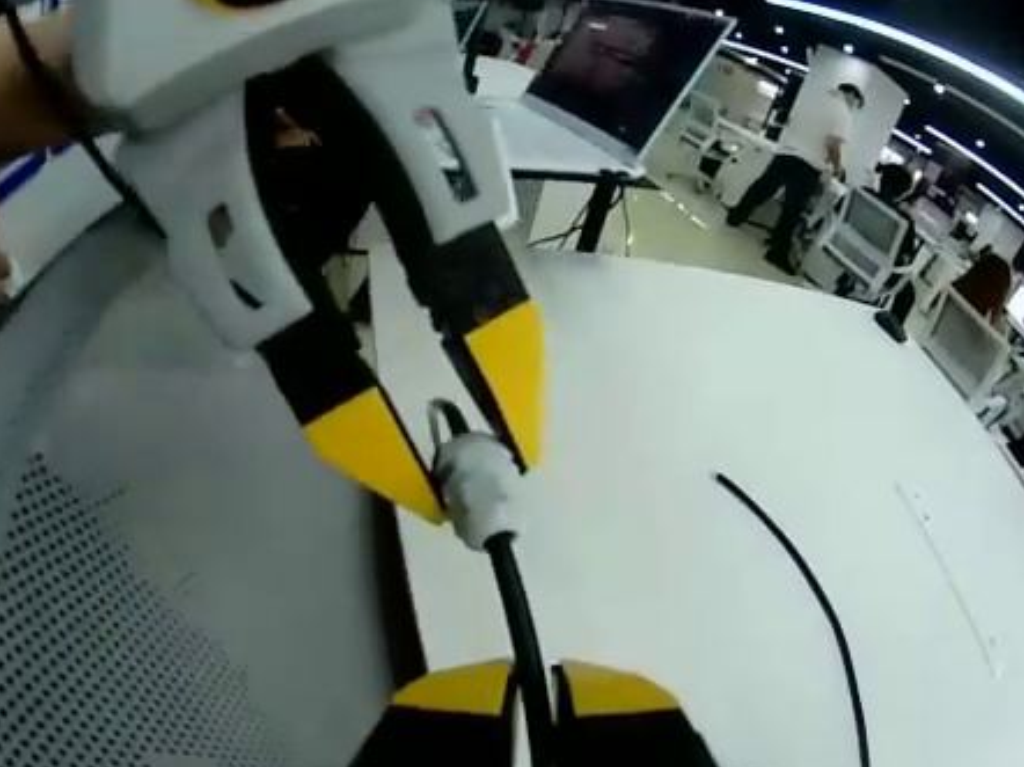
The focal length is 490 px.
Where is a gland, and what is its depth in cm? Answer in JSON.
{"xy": [473, 476], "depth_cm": 11.9}
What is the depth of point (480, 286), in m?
0.108
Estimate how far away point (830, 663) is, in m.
0.313
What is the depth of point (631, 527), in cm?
35.8
